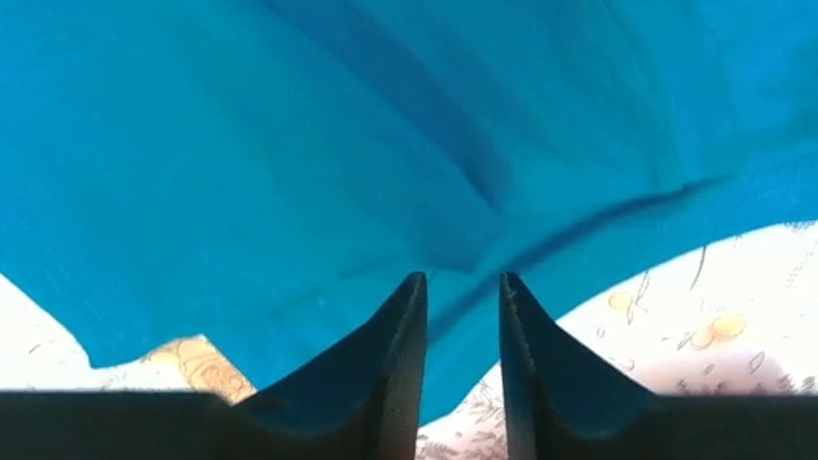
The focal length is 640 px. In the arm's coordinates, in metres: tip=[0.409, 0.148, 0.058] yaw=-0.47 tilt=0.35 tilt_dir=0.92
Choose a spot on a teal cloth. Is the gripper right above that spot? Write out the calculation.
Teal cloth: at (290, 60)
Going straight down, the gripper lands at: (454, 202)
Offset right in the image: about -0.040 m
Offset up in the image: about 0.044 m
Image right, in the arm's axes = (cos(yaw), sin(yaw)) = (cos(-0.47), sin(-0.47)) = (0.892, -0.453)
Image up, in the arm's axes = (-sin(yaw), cos(yaw)) = (0.453, 0.892)
Move = offset right * image right + offset up * image up = -0.040 * (0.892, -0.453) + 0.044 * (0.453, 0.892) = (-0.016, 0.057) m
New position = tip + move = (0.409, 0.148) + (-0.016, 0.057) = (0.393, 0.205) m
Distance to move = sqrt((-0.016)^2 + 0.057^2) = 0.059 m
Lined up (within 0.02 m)? 0.059 >= 0.02, so no
